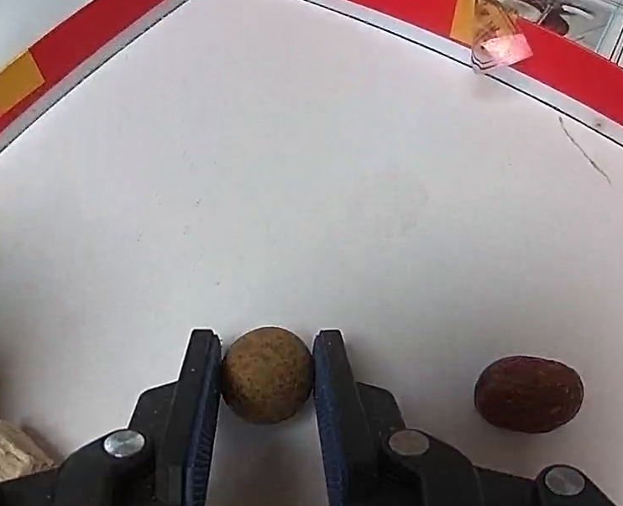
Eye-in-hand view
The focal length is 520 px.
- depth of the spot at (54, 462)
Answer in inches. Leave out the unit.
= 4.8
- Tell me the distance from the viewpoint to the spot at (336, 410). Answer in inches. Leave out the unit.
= 3.7
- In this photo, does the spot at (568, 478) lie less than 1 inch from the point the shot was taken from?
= No
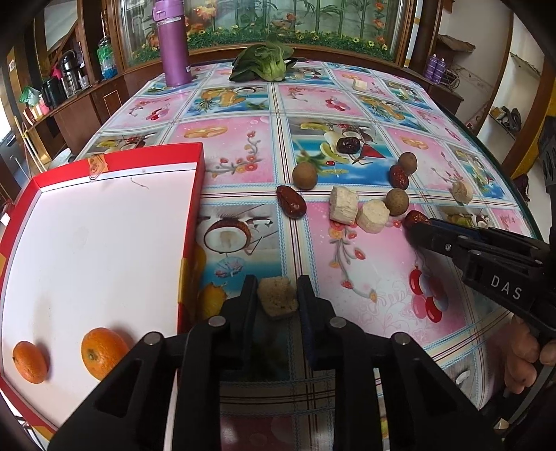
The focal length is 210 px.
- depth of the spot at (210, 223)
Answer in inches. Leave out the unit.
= 6.1
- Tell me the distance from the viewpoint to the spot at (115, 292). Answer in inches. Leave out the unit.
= 4.4
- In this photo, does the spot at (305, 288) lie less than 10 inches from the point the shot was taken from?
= Yes
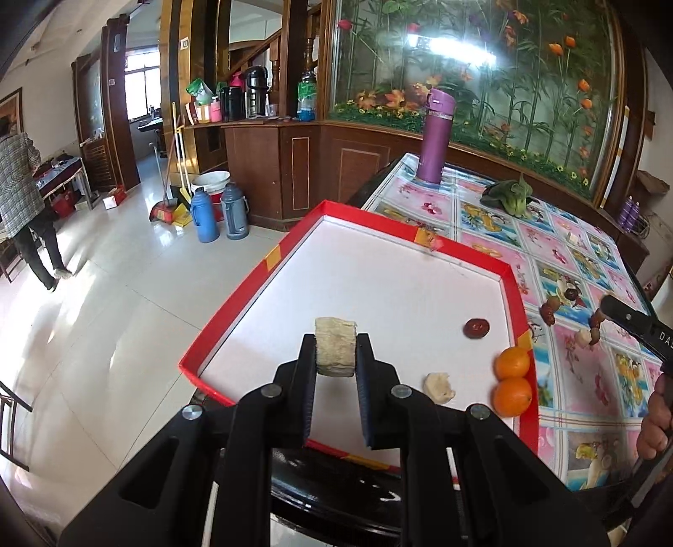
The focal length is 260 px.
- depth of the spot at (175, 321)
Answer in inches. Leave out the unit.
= 43.5
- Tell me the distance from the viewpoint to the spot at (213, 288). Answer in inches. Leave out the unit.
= 51.2
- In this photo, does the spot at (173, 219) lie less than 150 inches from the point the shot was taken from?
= Yes
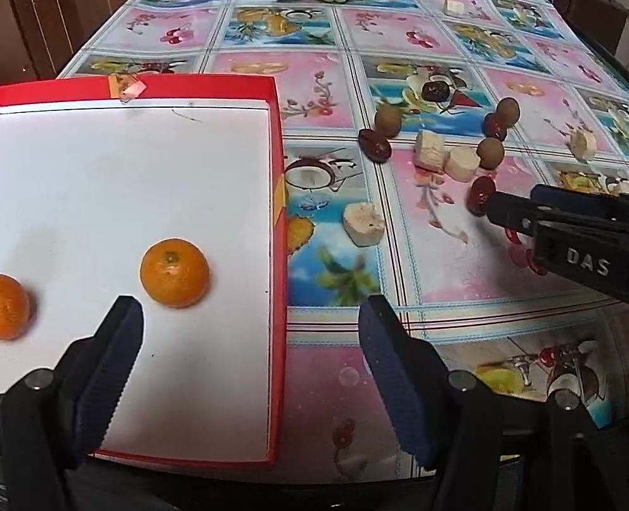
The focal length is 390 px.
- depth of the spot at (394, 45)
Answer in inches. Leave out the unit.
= 15.2
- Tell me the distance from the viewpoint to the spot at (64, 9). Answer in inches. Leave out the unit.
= 40.4
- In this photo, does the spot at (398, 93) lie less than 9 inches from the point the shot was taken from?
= No
